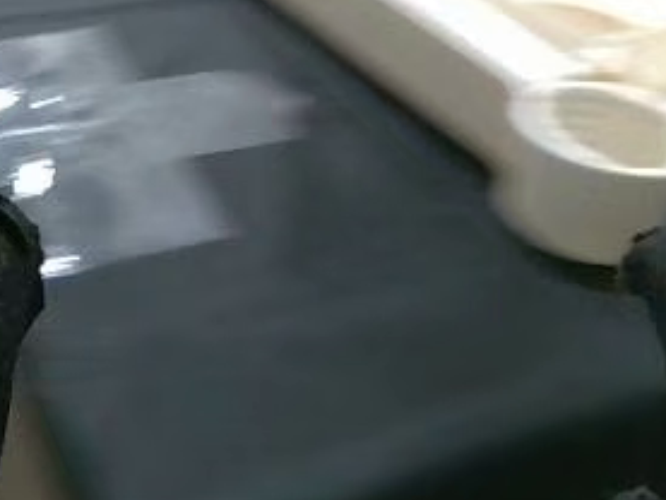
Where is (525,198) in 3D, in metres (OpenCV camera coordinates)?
(0.061, -0.017, 0.320)

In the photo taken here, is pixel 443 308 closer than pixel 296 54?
Yes

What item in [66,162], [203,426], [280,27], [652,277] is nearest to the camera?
[652,277]

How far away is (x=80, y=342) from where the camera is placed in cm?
25.4

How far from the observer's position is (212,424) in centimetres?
23.5

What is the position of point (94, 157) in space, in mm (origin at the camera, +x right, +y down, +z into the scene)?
(-80, -31, 326)

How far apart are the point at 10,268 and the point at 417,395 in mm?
168

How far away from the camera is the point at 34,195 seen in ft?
1.001

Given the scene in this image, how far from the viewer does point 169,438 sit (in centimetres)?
23.1

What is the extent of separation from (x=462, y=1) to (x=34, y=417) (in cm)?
24.8

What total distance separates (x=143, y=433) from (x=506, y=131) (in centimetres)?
17.7

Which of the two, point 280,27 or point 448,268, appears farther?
point 280,27

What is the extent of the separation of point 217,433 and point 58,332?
54 millimetres

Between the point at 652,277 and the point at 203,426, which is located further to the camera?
the point at 203,426

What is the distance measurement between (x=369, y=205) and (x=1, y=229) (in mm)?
230

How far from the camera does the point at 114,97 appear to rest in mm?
361

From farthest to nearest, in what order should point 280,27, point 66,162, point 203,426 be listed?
1. point 280,27
2. point 66,162
3. point 203,426

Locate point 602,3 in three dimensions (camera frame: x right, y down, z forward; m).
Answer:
(0.133, -0.121, 0.482)

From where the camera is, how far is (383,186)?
1.086 ft

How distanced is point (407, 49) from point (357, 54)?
0.097 feet

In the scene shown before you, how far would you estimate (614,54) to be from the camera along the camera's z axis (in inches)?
14.24

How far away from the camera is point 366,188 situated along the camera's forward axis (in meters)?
0.330

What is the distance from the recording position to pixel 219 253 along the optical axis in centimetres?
29.0
